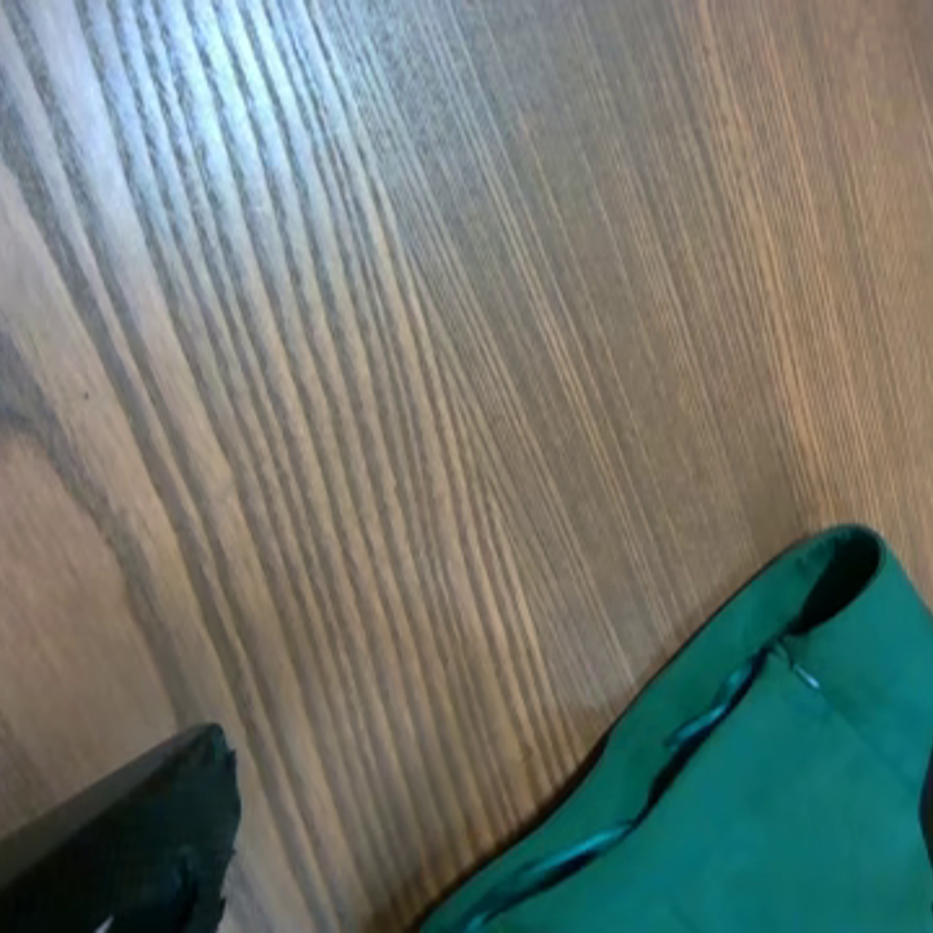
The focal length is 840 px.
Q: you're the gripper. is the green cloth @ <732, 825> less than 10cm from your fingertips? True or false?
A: false
